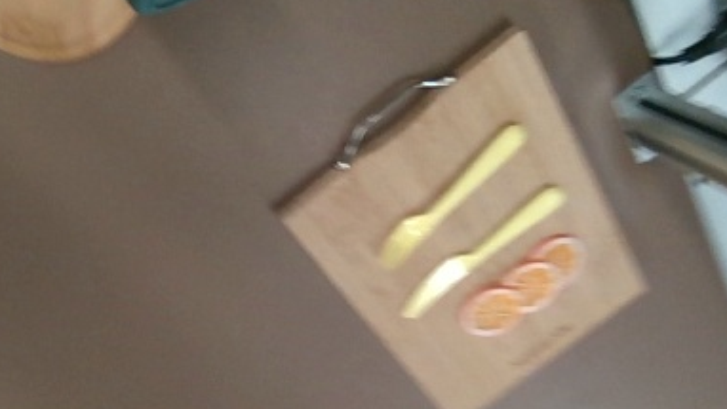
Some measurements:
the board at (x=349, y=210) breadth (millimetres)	242
